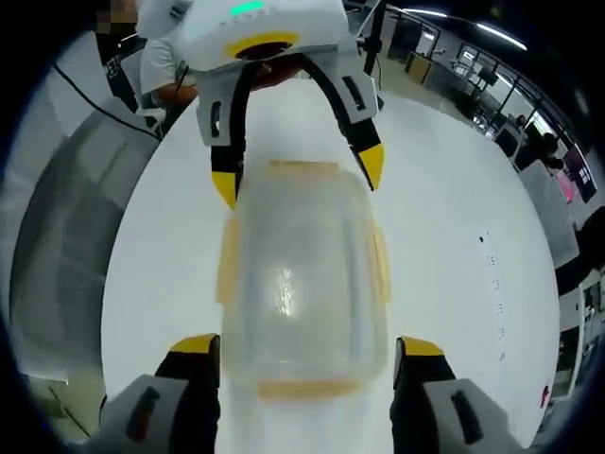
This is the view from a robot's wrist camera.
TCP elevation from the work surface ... 61 millimetres.
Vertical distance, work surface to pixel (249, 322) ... 20 millimetres.
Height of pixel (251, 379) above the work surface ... 16 millimetres.
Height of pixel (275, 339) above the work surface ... 22 millimetres.
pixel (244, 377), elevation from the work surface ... 15 millimetres.
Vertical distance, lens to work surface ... 199 millimetres.
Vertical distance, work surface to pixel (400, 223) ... 0 millimetres.
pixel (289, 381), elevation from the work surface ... 18 millimetres.
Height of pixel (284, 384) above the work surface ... 18 millimetres.
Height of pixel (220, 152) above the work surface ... 101 millimetres.
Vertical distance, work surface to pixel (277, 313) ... 23 millimetres.
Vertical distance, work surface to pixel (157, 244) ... 0 millimetres.
